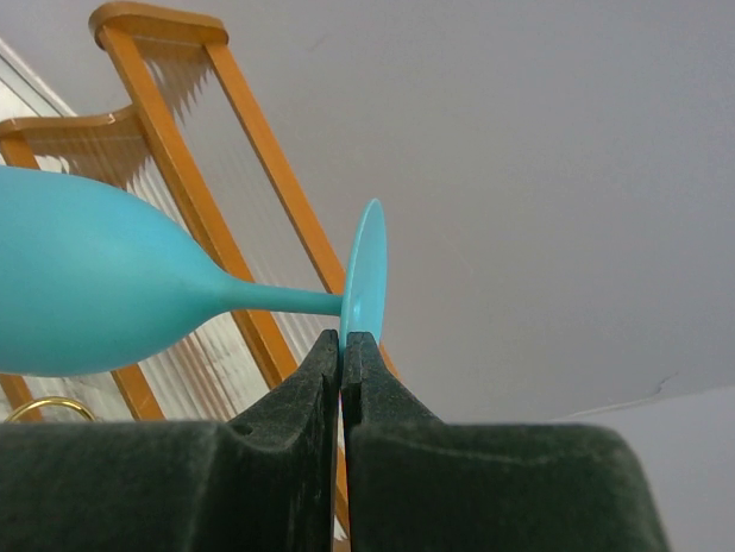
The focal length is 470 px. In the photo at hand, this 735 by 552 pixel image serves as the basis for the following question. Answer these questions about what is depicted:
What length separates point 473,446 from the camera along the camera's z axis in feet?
0.109

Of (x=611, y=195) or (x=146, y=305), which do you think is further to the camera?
(x=611, y=195)

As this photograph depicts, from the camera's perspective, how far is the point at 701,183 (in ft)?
1.308

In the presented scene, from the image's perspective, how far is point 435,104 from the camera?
17.15 inches

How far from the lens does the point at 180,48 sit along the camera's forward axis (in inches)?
14.66

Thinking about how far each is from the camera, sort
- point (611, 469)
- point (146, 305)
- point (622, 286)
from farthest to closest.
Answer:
point (622, 286) → point (146, 305) → point (611, 469)

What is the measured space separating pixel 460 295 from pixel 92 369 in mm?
448

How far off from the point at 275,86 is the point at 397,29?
14.3cm

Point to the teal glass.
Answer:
(80,290)

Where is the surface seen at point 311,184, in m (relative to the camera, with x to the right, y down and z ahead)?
(-0.065, -0.104, 0.537)

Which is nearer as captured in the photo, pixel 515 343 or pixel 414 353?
pixel 515 343

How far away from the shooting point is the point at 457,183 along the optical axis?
476 millimetres

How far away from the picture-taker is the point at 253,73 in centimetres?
48.1

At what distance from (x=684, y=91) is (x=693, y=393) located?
33.7 centimetres

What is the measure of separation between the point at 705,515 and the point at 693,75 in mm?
387

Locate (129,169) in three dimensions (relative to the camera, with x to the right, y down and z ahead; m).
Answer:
(-0.240, -0.107, 0.468)

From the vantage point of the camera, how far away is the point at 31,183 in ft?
0.517

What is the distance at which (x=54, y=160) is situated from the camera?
41.6cm
